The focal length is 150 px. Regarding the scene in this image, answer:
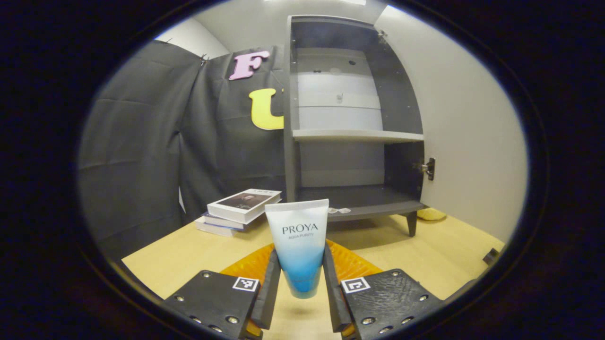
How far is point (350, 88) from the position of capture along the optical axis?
566mm

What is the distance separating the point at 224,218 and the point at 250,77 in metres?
0.980

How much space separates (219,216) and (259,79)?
93.5 centimetres

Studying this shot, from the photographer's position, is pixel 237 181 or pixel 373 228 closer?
pixel 373 228

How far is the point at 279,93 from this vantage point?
0.793 meters

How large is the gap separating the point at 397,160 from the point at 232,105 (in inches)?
37.52

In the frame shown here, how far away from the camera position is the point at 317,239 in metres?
0.110

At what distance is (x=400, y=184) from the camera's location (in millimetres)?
445

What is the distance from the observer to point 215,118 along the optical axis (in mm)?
798

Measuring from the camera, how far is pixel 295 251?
105mm

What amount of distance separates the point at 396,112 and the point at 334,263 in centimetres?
57.0

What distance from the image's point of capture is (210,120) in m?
0.792

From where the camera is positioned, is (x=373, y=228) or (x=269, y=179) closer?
(x=373, y=228)

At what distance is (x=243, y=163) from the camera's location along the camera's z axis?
829 mm

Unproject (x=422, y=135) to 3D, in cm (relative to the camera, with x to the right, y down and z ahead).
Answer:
(31.9, -10.9, 29.4)

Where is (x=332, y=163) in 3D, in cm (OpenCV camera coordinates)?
(12.4, -3.8, 58.6)

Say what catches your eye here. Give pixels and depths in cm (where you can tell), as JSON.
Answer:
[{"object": "tube", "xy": [300, 245], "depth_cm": 10.6}, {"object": "cabinet", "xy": [352, 127]}, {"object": "bench", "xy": [439, 255]}]

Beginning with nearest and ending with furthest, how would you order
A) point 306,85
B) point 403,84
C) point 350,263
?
point 350,263 < point 403,84 < point 306,85
